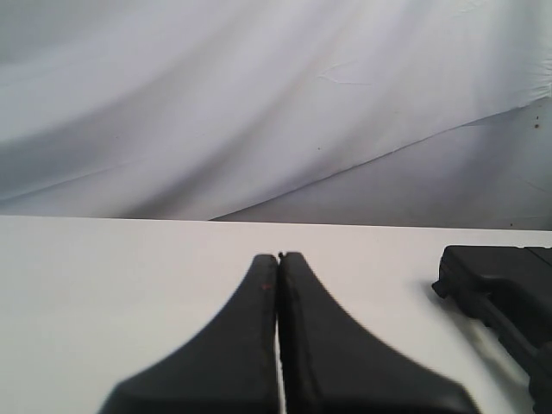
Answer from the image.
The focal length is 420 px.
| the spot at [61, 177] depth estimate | 34.6 inches. |
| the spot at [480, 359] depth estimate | 17.0 inches. |
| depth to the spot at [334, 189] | 38.6 inches. |
